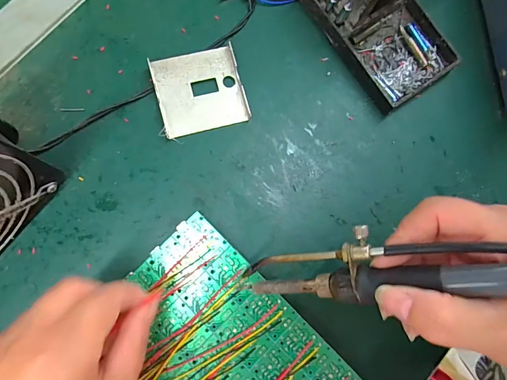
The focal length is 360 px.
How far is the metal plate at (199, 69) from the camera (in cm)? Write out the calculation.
Opposite edges: (157, 102), (241, 82)
True size: about 6.9 cm
Size in the image = sqrt((241 - 157)^2 + (102 - 82)^2) = 86 px
Distance = focal length * true size / size in the image = 360 * 6.9 / 86 = 28.9 cm
